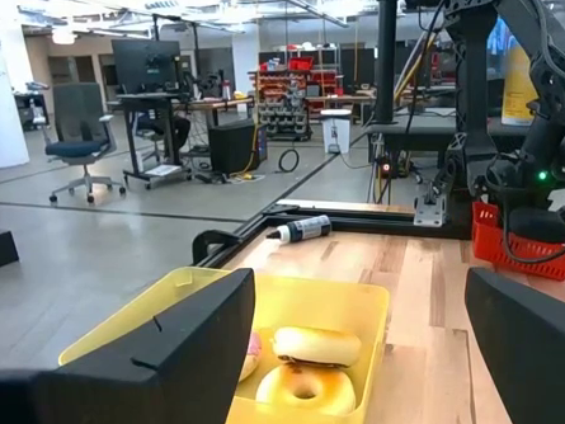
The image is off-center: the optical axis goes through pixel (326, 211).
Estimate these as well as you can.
**Question:** Express the location of the orange doughnut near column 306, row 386 relative to the camera as a 3D vector in mm, with the axes being x right, y down, z forward.
**Answer:** [-17, 149, 348]

